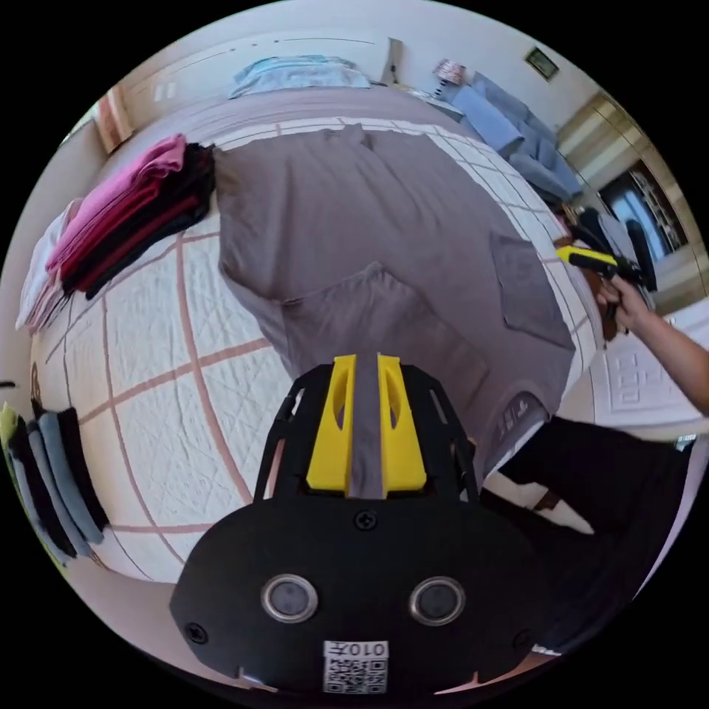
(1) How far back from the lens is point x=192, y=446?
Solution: 211 mm.
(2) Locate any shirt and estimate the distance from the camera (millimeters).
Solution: x=354, y=222, 305 mm
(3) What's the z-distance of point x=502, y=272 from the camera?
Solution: 351 mm.
